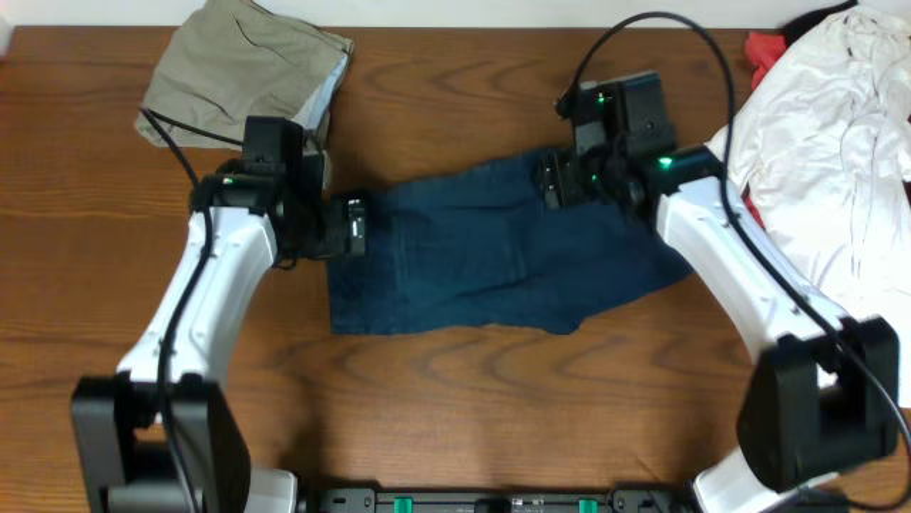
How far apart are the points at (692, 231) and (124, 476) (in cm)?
46.4
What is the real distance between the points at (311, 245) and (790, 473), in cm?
50.9
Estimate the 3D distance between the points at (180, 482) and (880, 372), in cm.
47.3
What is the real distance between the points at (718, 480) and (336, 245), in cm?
46.8
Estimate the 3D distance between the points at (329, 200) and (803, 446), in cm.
52.7
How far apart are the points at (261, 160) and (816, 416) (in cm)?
51.7
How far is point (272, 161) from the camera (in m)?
0.635
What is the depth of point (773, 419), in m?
0.451
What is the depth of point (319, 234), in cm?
73.0
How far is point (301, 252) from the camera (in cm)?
74.4
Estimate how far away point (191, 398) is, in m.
0.415
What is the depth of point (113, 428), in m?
0.415
